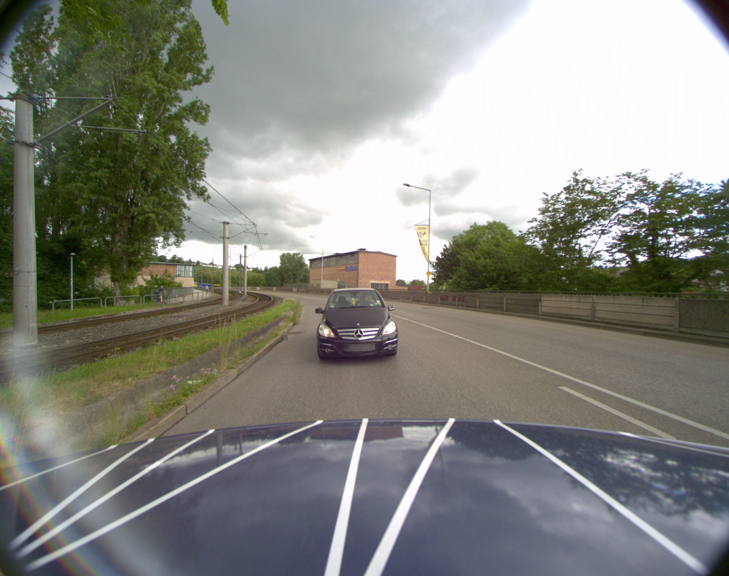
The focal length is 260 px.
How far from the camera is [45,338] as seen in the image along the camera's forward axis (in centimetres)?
837

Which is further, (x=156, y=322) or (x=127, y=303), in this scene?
(x=127, y=303)

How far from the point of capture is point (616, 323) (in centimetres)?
822

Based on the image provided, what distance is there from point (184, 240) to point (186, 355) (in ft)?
80.7

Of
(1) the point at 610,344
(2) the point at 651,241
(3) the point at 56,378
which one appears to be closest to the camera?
(3) the point at 56,378

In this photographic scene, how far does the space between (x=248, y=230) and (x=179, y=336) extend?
544 inches

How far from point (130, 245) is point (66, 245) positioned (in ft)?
14.2

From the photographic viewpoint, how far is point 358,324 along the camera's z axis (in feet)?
18.0

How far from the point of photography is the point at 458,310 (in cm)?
1619

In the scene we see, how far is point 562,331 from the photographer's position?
8.86 m

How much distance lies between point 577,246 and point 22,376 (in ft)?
76.0

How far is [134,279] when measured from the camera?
67.2 feet

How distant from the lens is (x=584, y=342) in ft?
23.4

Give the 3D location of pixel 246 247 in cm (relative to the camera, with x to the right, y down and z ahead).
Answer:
(-1618, -581, 3464)

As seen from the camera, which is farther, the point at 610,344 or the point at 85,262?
the point at 85,262

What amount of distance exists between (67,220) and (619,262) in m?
41.8

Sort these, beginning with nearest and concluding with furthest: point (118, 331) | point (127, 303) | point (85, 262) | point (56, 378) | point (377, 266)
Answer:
1. point (56, 378)
2. point (118, 331)
3. point (127, 303)
4. point (85, 262)
5. point (377, 266)

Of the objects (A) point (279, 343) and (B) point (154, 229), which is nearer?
(A) point (279, 343)

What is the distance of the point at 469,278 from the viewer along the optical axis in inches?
948

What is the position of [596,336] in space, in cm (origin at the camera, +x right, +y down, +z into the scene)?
(707, 140, 783)

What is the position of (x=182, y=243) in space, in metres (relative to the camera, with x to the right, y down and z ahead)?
(-17.62, -4.48, 24.55)

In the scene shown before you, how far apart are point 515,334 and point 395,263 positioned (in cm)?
5070

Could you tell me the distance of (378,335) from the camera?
17.0 feet
